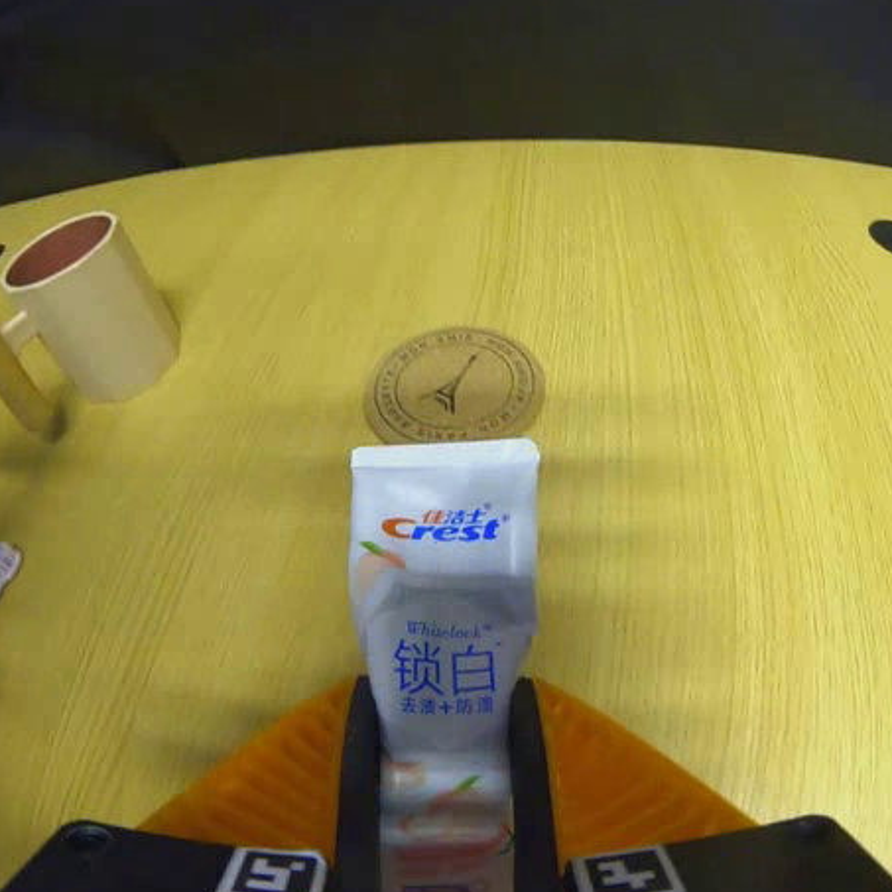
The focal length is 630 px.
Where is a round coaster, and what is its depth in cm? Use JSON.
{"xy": [459, 377], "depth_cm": 32.6}
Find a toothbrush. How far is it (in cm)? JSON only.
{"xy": [4, 560], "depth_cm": 26.5}
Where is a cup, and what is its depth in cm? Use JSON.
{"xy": [91, 308], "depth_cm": 30.1}
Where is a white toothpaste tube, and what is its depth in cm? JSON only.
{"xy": [442, 495], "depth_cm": 13.9}
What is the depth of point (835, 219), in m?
0.388
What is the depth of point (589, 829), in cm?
7.8
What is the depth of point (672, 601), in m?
0.227
